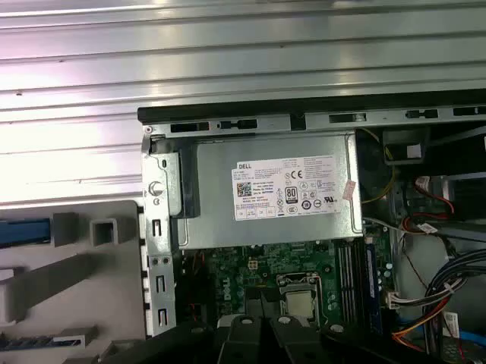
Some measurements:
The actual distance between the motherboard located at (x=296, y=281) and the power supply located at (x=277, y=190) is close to 18.1 cm.
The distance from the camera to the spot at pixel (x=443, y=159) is 28.9 cm.
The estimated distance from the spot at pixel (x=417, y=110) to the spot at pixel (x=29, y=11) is 46.3 cm.
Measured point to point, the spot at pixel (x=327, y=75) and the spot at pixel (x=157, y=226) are 29.7 cm apart.
